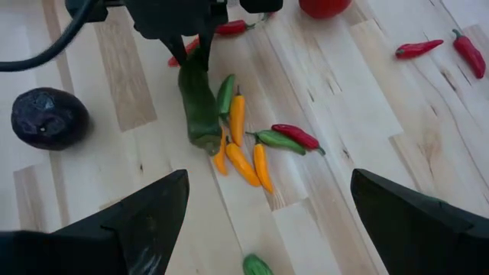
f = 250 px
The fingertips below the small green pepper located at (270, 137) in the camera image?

Yes.

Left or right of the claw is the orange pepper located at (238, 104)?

I'd say left.

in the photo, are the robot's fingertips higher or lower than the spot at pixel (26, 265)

In the photo, the robot's fingertips appear higher than the spot at pixel (26, 265).

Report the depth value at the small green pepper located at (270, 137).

The depth is 10.9 in.

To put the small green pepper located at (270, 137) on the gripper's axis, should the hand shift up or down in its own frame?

You'd move down.

